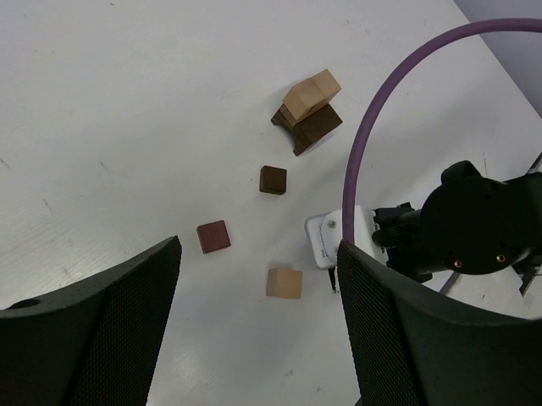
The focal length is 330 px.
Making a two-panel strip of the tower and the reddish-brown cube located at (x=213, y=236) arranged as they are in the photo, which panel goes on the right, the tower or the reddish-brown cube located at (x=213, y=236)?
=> the tower
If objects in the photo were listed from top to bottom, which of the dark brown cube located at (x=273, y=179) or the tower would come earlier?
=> the tower
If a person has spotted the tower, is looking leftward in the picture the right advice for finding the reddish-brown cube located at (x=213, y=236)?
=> yes
